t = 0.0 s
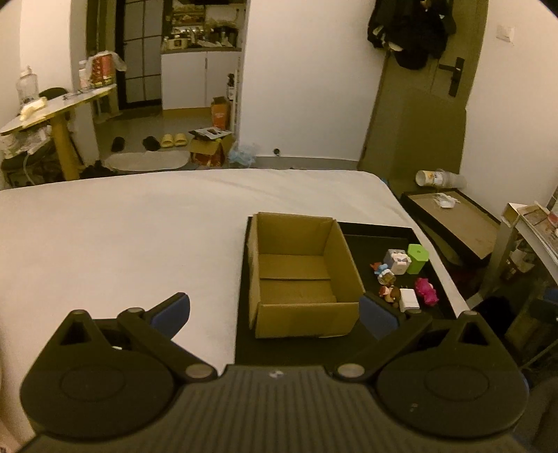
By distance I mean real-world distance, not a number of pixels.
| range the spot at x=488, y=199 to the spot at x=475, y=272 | 33 cm. |
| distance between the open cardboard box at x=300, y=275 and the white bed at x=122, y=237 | 41 cm. |
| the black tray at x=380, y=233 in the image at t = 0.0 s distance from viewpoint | 61 cm. |
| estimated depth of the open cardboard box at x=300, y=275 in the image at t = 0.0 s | 49 cm. |
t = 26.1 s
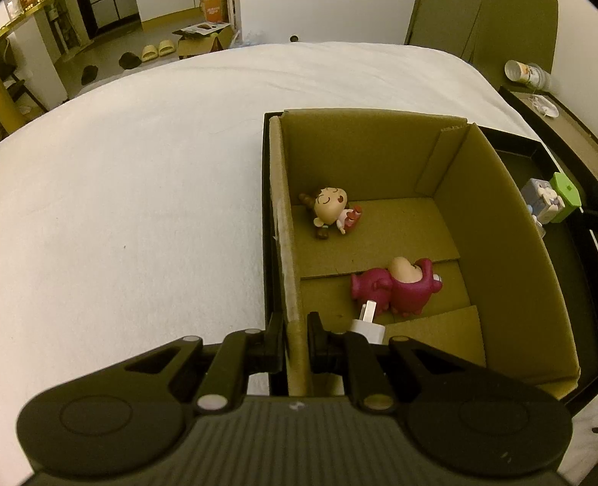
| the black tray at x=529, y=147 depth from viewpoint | 31 cm. |
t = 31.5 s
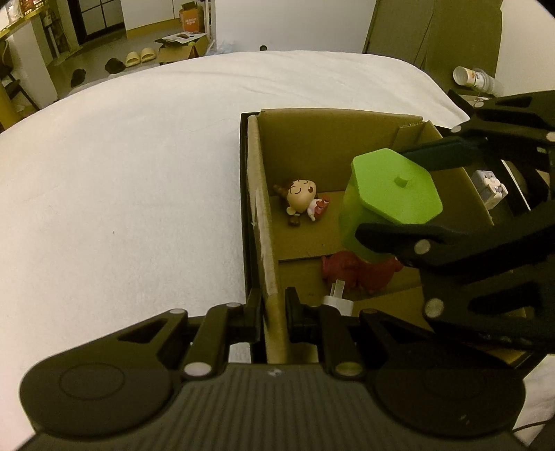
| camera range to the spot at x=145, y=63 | 124 cm. |
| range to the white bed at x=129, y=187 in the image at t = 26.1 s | 26 cm. |
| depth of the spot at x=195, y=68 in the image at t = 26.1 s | 38 cm. |
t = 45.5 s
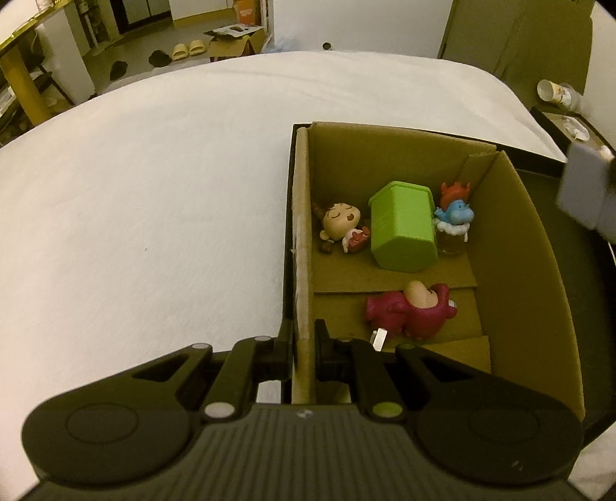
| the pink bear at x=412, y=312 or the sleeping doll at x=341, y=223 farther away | The sleeping doll. |
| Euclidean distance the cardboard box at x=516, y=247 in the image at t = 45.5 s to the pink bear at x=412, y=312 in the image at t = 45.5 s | 9 cm. |
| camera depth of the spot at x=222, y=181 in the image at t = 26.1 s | 27 cm. |
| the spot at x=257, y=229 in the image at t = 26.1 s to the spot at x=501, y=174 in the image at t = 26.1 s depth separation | 8 cm. |
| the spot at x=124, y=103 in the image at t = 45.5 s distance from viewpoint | 37 cm. |
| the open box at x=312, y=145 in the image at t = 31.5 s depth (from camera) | 20 cm. |
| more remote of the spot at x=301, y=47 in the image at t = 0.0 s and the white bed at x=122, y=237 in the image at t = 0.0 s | The spot at x=301, y=47 in the image at t = 0.0 s. |
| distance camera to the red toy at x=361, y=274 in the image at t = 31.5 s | 18 cm. |
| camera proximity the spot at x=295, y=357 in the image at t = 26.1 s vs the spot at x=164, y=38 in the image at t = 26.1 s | The spot at x=295, y=357 in the image at t = 26.1 s. |
